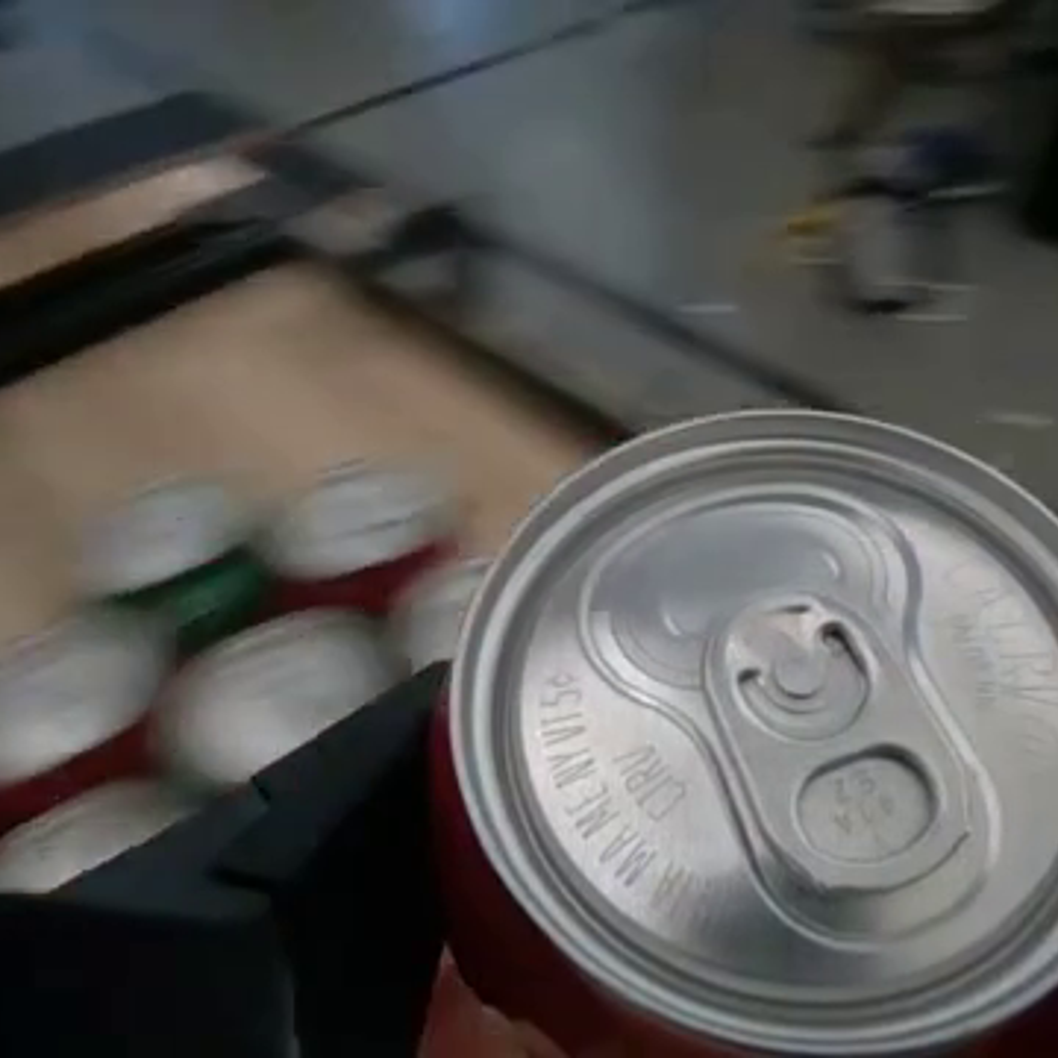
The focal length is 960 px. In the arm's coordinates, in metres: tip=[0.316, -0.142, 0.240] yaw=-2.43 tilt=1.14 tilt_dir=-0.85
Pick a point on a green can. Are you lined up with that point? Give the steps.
Green can: pixel (171, 568)
Spot straight below the gripper: (749, 695)
Gap right in the image ~ -0.167 m
Gap up in the image ~ 0.139 m
Image right, in the arm's axes = (cos(yaw), sin(yaw)) = (cos(-2.43), sin(-2.43)) = (-0.757, -0.653)
Image up, in the arm's axes = (-sin(yaw), cos(yaw)) = (0.653, -0.757)
Move = gap right * image right + gap up * image up = -0.167 * (-0.757, -0.653) + 0.139 * (0.653, -0.757) = (0.217, 0.004) m
New position = tip + move = (0.316, -0.142) + (0.217, 0.004) = (0.533, -0.138) m
Length of the move = sqrt(0.217**2 + 0.004**2) = 0.217 m
Lined up (within 0.02 m)? 0.217 >= 0.02, so no
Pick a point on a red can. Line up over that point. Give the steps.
Red can: pixel (368, 530)
Spot straight below the gripper: (749, 695)
Gap right in the image ~ -0.108 m
Gap up in the image ~ 0.155 m
Image right, in the arm's axes = (cos(yaw), sin(yaw)) = (cos(-2.43), sin(-2.43)) = (-0.757, -0.653)
Image up, in the arm's axes = (-sin(yaw), cos(yaw)) = (0.653, -0.757)
Move = gap right * image right + gap up * image up = -0.108 * (-0.757, -0.653) + 0.155 * (0.653, -0.757) = (0.183, -0.047) m
New position = tip + move = (0.316, -0.142) + (0.183, -0.047) = (0.499, -0.189) m
Length of the move = sqrt(0.183**2 + (-0.047)**2) = 0.189 m
Lined up before the move (within 0.02 m)? 0.189 >= 0.02, so no
